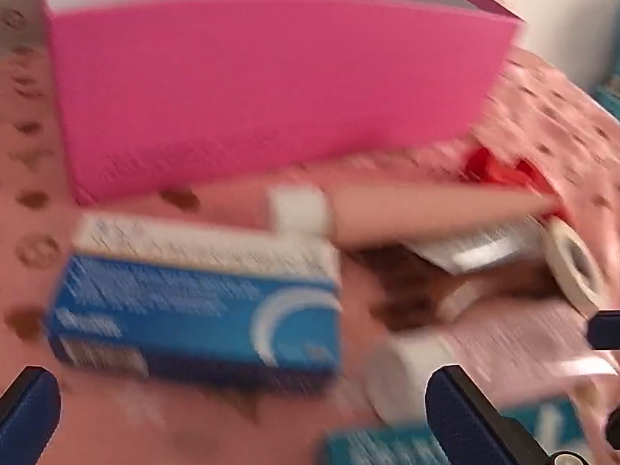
In the camera image, is the blue box @ <153, 296> up or down from the pink box @ <214, 43>?
down
The camera is staying still. Which way should the pink box @ <214, 43> move so it's centred from side to side in the photo?
right
Should the blue box @ <153, 296> go left or right if it is to be horizontally centred in this photo?
right
